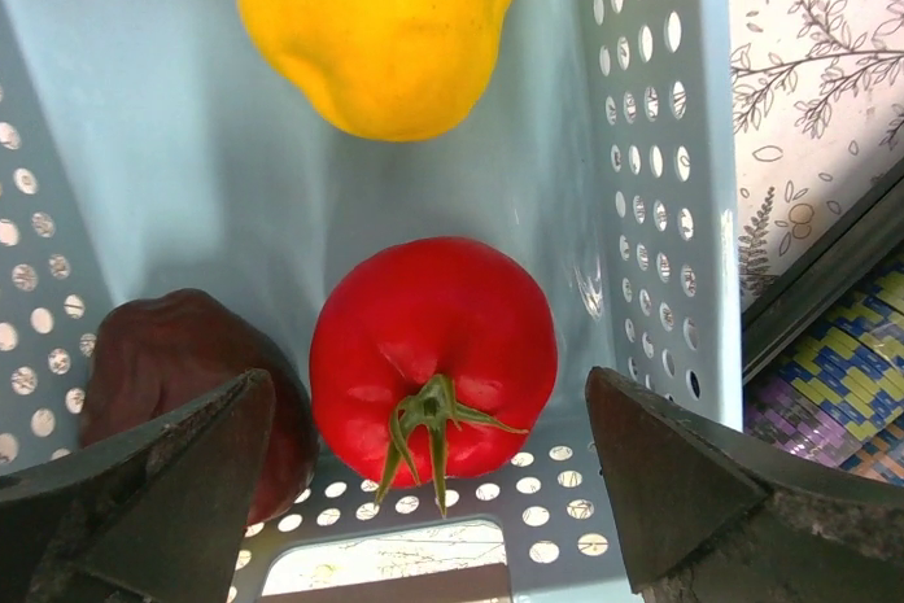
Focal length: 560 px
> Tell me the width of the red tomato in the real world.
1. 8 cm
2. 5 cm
1
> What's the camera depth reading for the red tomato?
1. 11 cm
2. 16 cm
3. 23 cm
2
